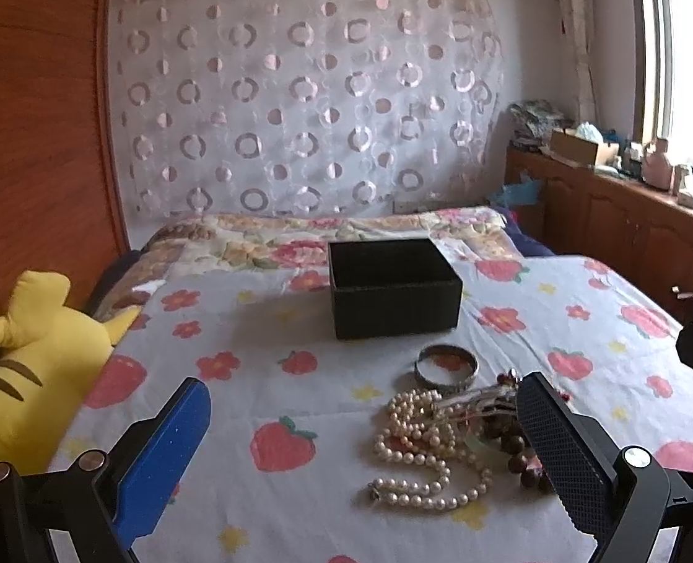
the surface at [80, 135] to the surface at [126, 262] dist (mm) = 459
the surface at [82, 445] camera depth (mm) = 240
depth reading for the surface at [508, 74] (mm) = 1981
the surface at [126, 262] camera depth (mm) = 1151
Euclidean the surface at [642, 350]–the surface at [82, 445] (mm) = 560
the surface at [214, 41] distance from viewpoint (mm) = 1714
